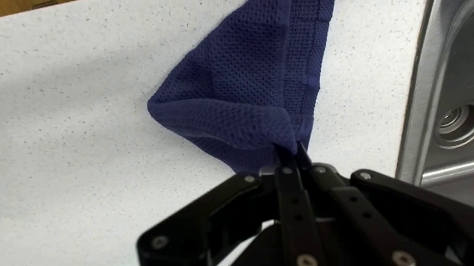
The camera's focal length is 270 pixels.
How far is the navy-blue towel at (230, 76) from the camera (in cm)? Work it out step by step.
True size ≈ 16.8 cm
Opposite edges: (175, 67), (318, 91)
Size in pixels = sqrt((318 - 175)^2 + (91 - 67)^2) = 145 px
Distance = focal length * true size / size in pixels = 270 * 16.8 / 145 = 31.3 cm
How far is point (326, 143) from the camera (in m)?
0.38
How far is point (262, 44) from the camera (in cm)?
27.4
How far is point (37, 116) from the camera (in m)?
0.30
